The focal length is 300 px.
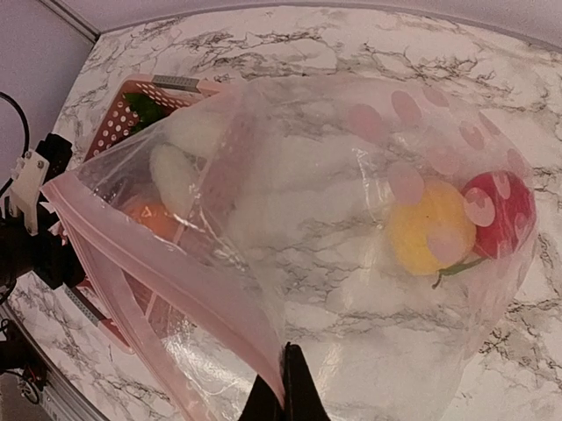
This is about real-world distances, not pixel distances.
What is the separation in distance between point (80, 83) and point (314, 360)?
71.4cm

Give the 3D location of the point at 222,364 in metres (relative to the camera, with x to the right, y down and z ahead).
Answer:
(-0.058, 0.177, 0.309)

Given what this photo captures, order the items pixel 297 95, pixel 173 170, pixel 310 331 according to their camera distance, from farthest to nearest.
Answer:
pixel 297 95
pixel 173 170
pixel 310 331

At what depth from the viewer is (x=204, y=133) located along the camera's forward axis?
13.30 inches

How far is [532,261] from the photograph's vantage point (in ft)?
0.739

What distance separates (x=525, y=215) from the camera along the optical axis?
0.750ft

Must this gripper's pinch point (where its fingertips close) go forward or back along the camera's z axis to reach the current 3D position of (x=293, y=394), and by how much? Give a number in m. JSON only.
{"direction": "back", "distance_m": 0.026}

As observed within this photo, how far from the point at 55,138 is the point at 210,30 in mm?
334

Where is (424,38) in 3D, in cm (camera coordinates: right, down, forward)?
(19.4, -21.8, 31.4)

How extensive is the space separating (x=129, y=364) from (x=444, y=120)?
19.99 inches

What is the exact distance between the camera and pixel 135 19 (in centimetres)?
55.0

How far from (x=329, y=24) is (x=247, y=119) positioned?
18.7 centimetres

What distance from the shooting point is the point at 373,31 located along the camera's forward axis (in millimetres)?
340

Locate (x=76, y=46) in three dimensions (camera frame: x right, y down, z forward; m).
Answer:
(-0.513, -0.420, 0.595)

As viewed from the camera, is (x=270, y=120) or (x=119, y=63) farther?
(x=119, y=63)

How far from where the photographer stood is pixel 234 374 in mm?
302

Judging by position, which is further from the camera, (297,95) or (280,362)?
(297,95)

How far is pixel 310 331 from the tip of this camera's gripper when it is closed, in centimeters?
21.2

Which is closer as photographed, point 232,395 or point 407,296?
point 407,296

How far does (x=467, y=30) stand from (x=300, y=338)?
1.427ft

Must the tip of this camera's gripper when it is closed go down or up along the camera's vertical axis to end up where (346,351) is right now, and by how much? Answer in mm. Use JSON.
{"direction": "down", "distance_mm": 91}

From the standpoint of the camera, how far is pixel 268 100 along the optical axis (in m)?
0.365

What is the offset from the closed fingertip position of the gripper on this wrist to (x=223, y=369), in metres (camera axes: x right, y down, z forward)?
(-0.058, 0.132, 0.214)

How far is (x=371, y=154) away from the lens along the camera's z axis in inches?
12.57

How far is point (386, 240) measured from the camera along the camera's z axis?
28.5cm

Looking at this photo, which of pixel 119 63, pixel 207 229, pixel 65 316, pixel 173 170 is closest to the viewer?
pixel 207 229

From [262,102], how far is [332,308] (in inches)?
10.01
